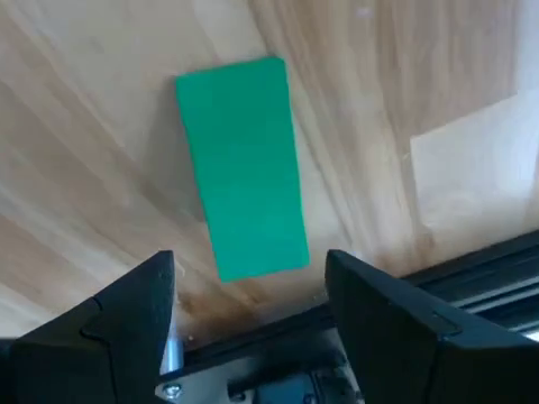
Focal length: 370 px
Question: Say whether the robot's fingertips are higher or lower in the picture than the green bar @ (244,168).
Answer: lower

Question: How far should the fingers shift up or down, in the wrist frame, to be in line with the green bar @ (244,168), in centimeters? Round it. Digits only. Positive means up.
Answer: 3

